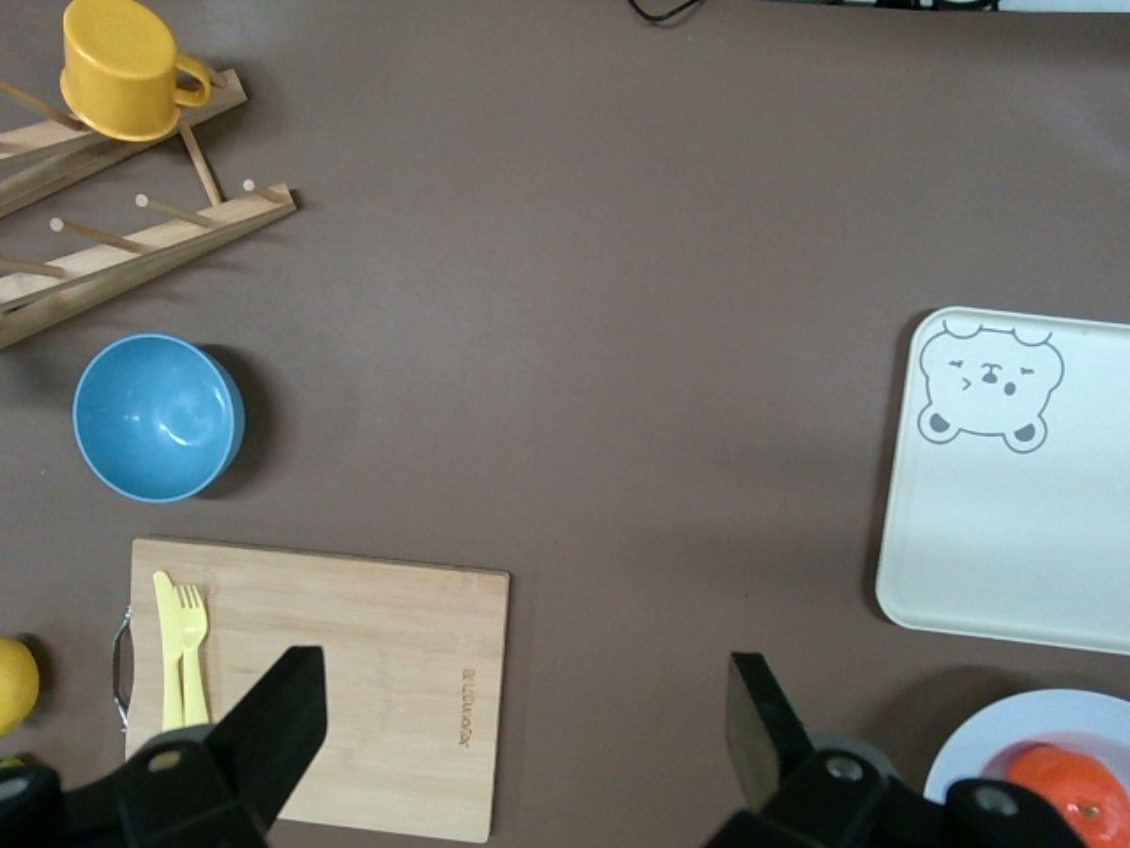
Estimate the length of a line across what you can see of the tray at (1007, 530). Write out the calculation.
Actual size ~ 26.8 cm
Edge pixels: (1000, 638), (1036, 316)
Size in the image = sqrt((1036 - 1000)**2 + (638 - 316)**2) = 324 px
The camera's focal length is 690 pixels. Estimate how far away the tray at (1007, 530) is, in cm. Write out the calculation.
Distance = focal length * actual size / size in the image = 690 * 26.8 / 324 = 57.1 cm
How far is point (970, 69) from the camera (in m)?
0.549
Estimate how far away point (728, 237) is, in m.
0.566
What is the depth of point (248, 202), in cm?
55.8
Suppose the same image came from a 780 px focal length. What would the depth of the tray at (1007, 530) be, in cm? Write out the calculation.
Distance = focal length * actual size / size in the image = 780 * 26.8 / 324 = 64.5 cm
